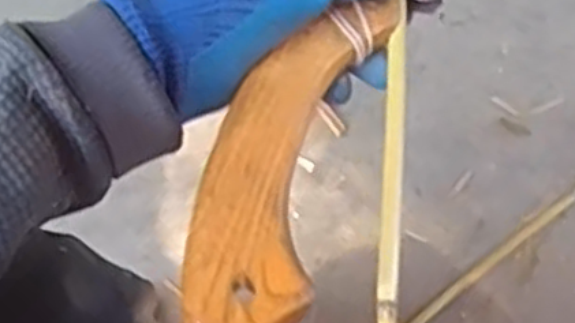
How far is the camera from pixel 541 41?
117.1cm

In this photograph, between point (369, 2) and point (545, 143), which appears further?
point (545, 143)

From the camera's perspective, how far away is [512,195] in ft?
3.560

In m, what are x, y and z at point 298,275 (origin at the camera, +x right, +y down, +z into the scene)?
(0.005, 0.047, 0.391)

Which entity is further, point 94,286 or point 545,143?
point 545,143

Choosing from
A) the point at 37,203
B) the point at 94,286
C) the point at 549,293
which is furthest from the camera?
the point at 549,293

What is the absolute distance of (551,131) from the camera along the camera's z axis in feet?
3.624

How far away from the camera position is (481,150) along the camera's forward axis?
43.73 inches

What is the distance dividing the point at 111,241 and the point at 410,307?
1.105 ft

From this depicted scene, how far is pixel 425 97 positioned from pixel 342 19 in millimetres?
722

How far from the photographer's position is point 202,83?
42.0 cm

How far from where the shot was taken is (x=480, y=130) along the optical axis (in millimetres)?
1121

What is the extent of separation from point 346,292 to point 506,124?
0.954 feet

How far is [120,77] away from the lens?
389mm

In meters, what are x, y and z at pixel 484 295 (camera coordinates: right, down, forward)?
(0.209, 0.142, 0.999)

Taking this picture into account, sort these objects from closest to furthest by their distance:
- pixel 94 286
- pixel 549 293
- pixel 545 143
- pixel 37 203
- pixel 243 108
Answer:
pixel 37 203
pixel 243 108
pixel 94 286
pixel 549 293
pixel 545 143

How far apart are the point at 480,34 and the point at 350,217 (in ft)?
1.017

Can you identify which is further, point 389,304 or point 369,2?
point 369,2

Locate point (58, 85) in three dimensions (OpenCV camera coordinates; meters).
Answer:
(-0.089, -0.030, 0.374)

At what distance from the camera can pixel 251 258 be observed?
1.290ft

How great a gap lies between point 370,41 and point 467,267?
61.3 cm

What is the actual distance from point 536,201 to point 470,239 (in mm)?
107

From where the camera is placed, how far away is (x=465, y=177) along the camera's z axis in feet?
3.515
